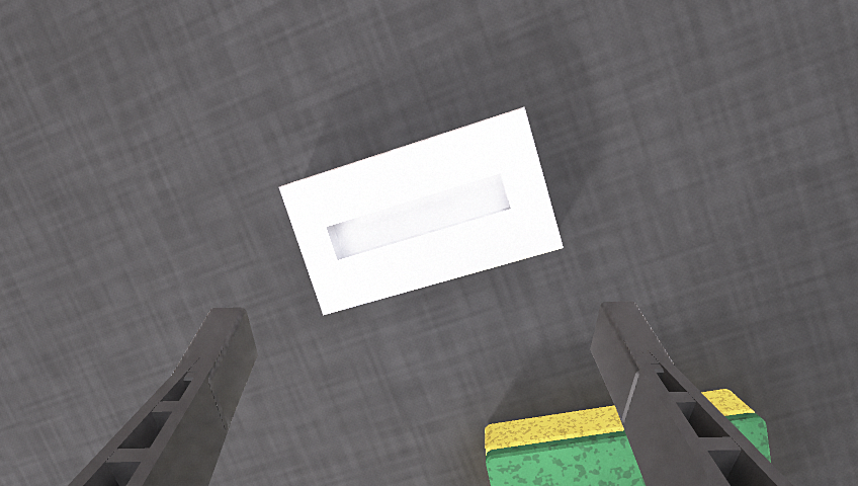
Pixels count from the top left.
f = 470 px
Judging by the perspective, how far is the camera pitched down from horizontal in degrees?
79°.
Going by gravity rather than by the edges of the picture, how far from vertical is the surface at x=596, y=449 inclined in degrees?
89°.
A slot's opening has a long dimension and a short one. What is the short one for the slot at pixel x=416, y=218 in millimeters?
14 mm.
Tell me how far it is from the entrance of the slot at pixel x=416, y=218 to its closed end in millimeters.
9 mm.
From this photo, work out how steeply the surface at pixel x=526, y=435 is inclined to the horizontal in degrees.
89°.
